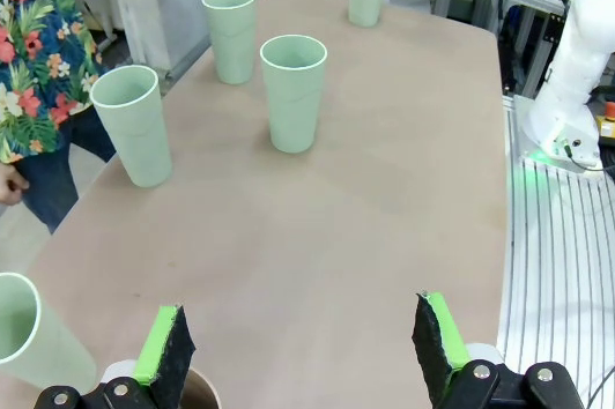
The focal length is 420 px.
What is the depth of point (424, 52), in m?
0.826
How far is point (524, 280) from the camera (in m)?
0.629
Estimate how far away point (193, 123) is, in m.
0.687
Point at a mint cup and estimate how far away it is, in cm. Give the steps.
Pixel: (288, 129)
Edges: (293, 35), (293, 153)
Apparent span = 153 - 35 = 118 px
Real span ≈ 17.4 cm
Depth = focal length · real span / apparent span = 420 · 17.4 / 118 = 61.9 cm
